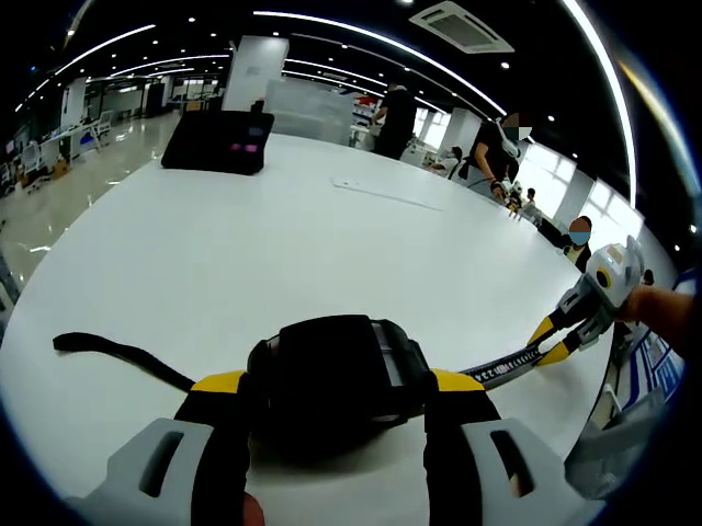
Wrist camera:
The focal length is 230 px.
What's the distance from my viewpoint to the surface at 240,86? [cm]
approximately 339.9 cm
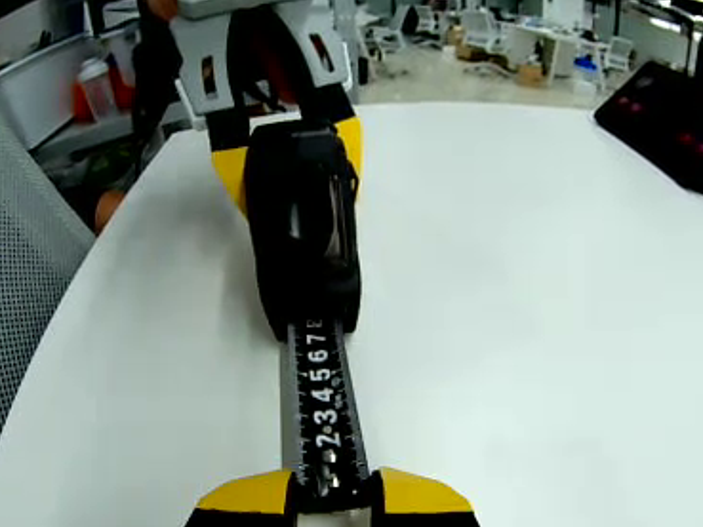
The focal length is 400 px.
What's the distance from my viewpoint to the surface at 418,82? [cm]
approximately 359.0 cm
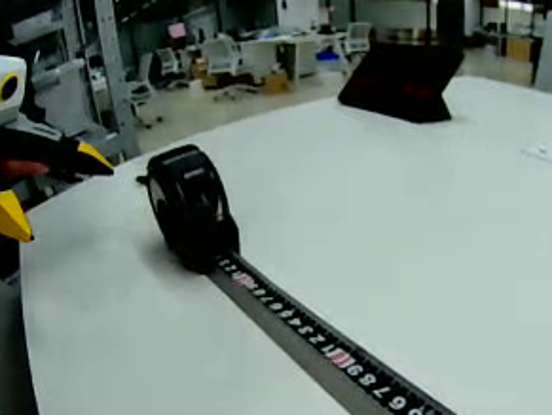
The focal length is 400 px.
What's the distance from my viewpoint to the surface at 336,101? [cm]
approximately 75.7 cm
